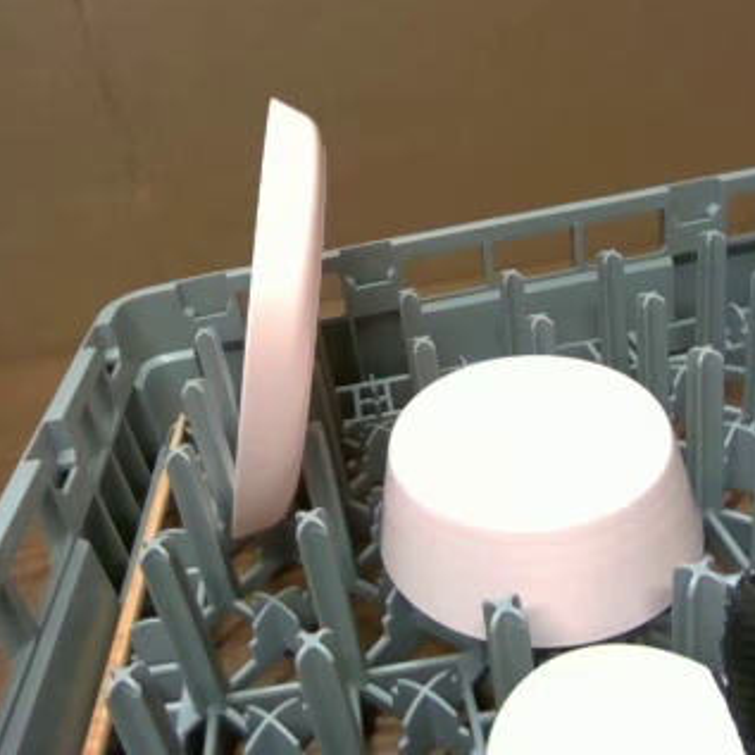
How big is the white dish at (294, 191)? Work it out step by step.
Actual span: about 15.4 cm
Endpoints: (265, 527), (299, 112)
Span in the image = sqrt((299 - 265)^2 + (527 - 112)^2) = 416 px
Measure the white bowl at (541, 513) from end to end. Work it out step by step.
Actual span: about 10.3 cm
Endpoints: (384, 500), (691, 500)
Span in the image = 691 - 384 = 307 px
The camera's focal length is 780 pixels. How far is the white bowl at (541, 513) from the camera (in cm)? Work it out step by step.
Depth = focal length * actual span / span in the image = 780 * 10.3 / 307 = 26.2 cm
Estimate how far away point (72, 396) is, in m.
0.345
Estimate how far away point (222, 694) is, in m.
0.282
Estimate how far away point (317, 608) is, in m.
0.263
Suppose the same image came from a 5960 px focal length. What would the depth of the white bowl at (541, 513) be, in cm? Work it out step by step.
Depth = focal length * actual span / span in the image = 5960 * 10.3 / 307 = 200.0 cm
